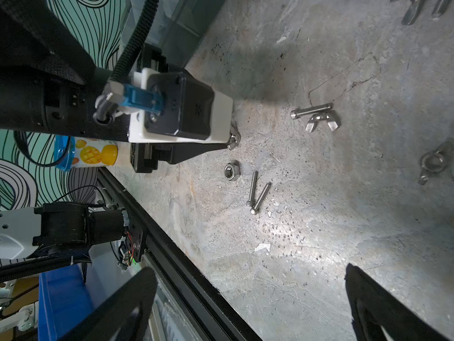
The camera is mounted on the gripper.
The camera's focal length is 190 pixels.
Query: gripper has to go left to reach the silver nut at pixel (x=232, y=171)?
Result: Yep.
Query: Determine if the end effector, advanced 6 centimetres along its pointing direction, would still be short of the long screw at pixel (x=254, y=209).
Result: Yep.
Query: Looking down the gripper's axis, how far ahead of the tips is the silver nut at pixel (x=232, y=171)? Round it. Spell it out.
Result: Fifteen centimetres.
Query: Give me the side offset to the long screw at pixel (x=254, y=209), measured from the fingertips. Round it. Spell it out.
Result: Right: one centimetre.
